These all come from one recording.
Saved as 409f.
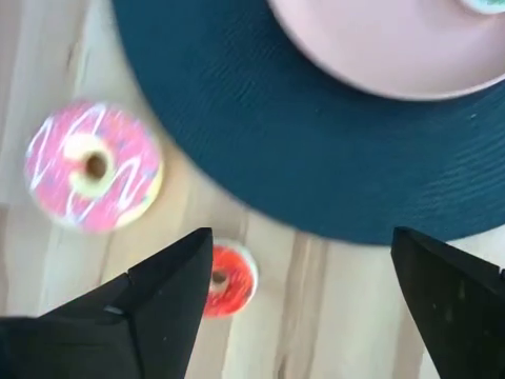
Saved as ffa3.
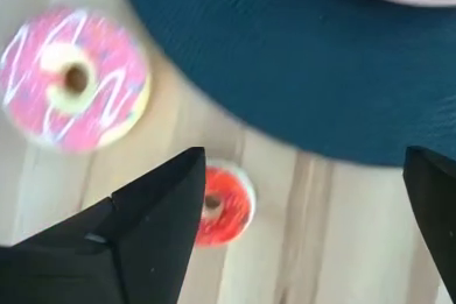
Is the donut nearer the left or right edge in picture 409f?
left
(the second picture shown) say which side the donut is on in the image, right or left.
left
